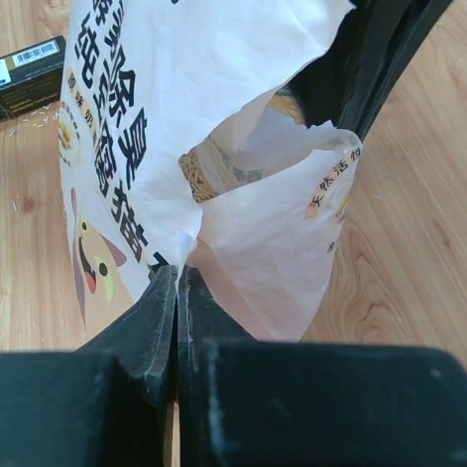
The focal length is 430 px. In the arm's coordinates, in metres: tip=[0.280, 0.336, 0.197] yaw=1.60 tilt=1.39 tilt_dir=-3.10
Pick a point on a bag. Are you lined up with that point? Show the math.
Bag: pixel (181, 59)
Where the gripper would land if lowered vertically: (184, 375)
Offset right in the image ~ 0.012 m
Offset up in the image ~ 0.041 m
Image right, in the arm's axes = (cos(yaw), sin(yaw)) = (cos(1.60), sin(1.60)) = (-0.029, 1.000)
Image up, in the arm's axes = (-sin(yaw), cos(yaw)) = (-1.000, -0.029)
Move = offset right * image right + offset up * image up = 0.012 * (-0.029, 1.000) + 0.041 * (-1.000, -0.029) = (-0.041, 0.011) m
Goal = tip + move = (0.280, 0.336) + (-0.041, 0.011) = (0.239, 0.347) m
Length of the move = sqrt((-0.041)**2 + 0.011**2) = 0.042 m
Lined up (within 0.02 m)? 0.042 >= 0.02, so no
